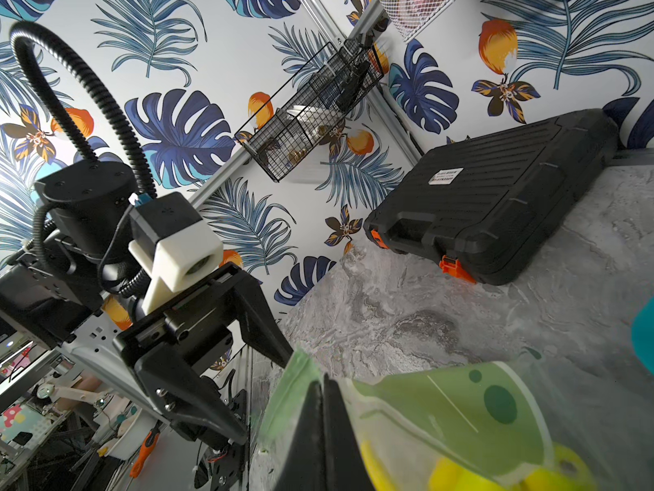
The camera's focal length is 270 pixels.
**Question:** please estimate depth for point 395,226
Round it. Answer in a sentence.
**Answer:** In this image, the depth of point 395,226 is roughly 23 in.

**Question:** please estimate depth for point 28,320
Round it. Answer in a sentence.
**Answer:** In this image, the depth of point 28,320 is roughly 15 in.

**Question:** please estimate depth for point 212,244
Round it. Answer in a sentence.
**Answer:** In this image, the depth of point 212,244 is roughly 7 in.

**Question:** please estimate depth for point 6,133
Round it. Answer in a sentence.
**Answer:** In this image, the depth of point 6,133 is roughly 24 in.

**Question:** please estimate depth for point 387,346
Round it. Answer in a sentence.
**Answer:** In this image, the depth of point 387,346 is roughly 18 in.

**Question:** please estimate depth for point 538,201
Round it. Answer in a sentence.
**Answer:** In this image, the depth of point 538,201 is roughly 14 in.

**Question:** What's the depth to point 87,131? Round it. Answer in a sentence.
**Answer:** From where the picture was taken, point 87,131 is about 25 in away.

